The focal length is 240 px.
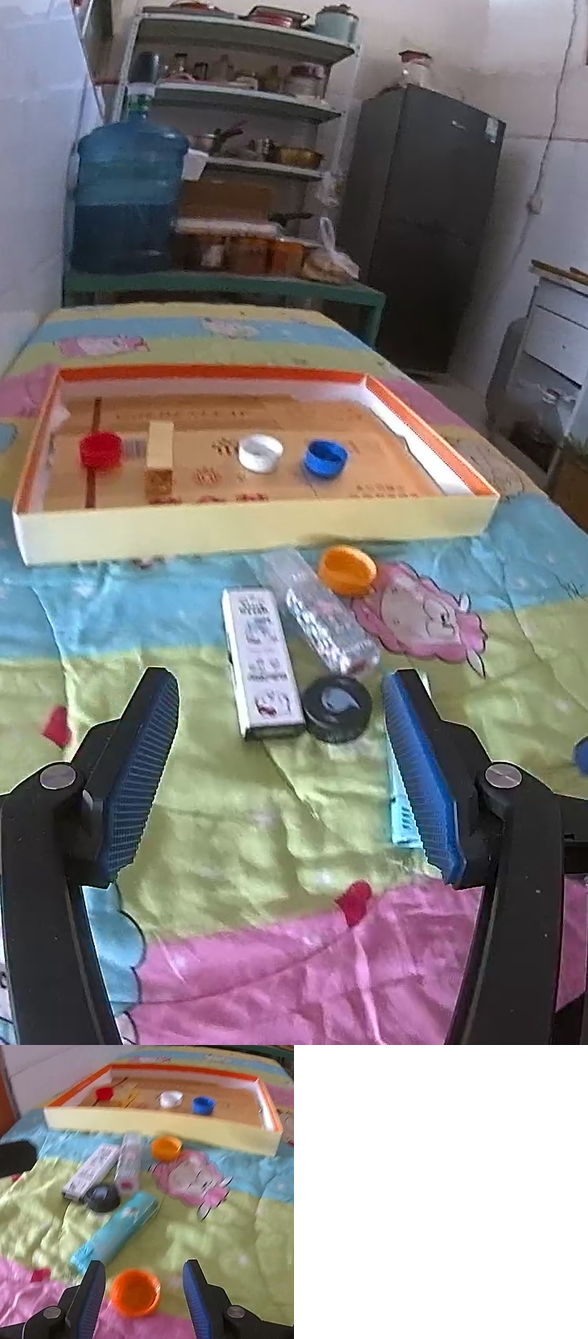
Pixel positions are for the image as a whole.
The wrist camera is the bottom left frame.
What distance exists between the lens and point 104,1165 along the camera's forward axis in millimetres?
229

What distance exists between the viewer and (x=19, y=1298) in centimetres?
14.2

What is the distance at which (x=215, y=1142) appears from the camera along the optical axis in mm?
258

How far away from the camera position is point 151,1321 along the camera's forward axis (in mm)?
132

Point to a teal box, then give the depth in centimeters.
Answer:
(115,1230), 17.2 centimeters

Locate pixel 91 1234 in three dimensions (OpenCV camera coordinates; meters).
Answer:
(-0.043, 0.033, 0.182)

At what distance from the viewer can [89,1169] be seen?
22.7 cm

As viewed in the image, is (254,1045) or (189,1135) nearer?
(189,1135)

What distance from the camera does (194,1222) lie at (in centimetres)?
18.6

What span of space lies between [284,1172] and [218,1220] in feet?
0.359

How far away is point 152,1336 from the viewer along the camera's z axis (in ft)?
0.408

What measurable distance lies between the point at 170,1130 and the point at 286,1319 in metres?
0.219

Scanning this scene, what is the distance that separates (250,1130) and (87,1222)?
188 millimetres

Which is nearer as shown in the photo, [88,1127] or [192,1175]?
[192,1175]

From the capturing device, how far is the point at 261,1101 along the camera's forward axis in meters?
0.335

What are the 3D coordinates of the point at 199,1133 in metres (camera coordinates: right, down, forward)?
(0.058, -0.066, 0.256)

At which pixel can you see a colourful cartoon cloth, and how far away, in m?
[265,1228], 0.178 m

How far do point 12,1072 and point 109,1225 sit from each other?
322mm

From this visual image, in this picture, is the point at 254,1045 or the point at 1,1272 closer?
the point at 1,1272
